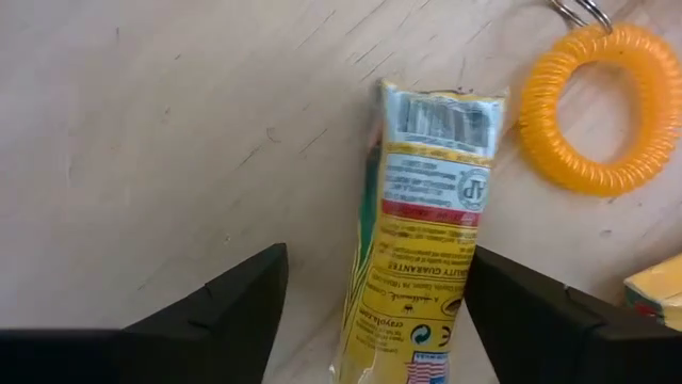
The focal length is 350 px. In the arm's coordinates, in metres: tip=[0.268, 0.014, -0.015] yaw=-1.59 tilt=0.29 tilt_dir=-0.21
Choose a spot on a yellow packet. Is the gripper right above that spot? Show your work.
Yellow packet: at (420, 245)
Where the gripper would land: (375, 255)
Error right in the picture ≈ 0.008 m
Error up in the picture ≈ 0.008 m
Picture right, in the arm's axes = (cos(yaw), sin(yaw)) = (cos(-1.59), sin(-1.59)) = (-0.019, -1.000)
Picture up, in the arm's axes = (-sin(yaw), cos(yaw)) = (1.000, -0.019)
Move = error right × picture right + error up × picture up = 0.008 × (-0.019, -1.000) + 0.008 × (1.000, -0.019) = (0.008, -0.008) m
Goal = tip + move = (0.268, 0.014) + (0.008, -0.008) = (0.276, 0.006) m
Length of the move = √(0.008² + (-0.008)²) = 0.011 m
Lined up (within 0.02 m)? 0.011 < 0.02, so yes
